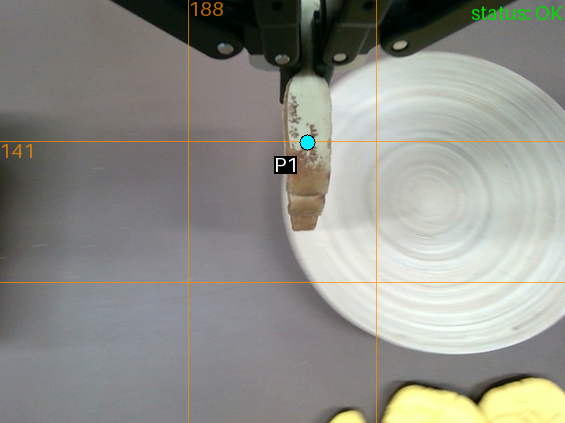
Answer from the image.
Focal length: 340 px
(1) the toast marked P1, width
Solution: approximately 1.8 centimeters
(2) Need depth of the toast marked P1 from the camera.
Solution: approximately 13.5 centimeters
